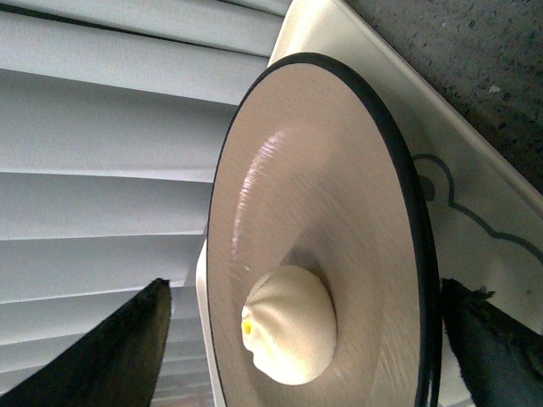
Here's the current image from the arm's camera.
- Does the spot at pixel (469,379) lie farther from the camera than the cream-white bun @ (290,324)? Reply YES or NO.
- NO
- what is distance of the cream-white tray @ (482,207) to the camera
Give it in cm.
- 12.7 cm
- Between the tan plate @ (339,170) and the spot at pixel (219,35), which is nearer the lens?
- the tan plate @ (339,170)
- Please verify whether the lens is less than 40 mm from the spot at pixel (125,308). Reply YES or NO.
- NO
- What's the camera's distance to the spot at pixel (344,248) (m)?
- 0.167 m
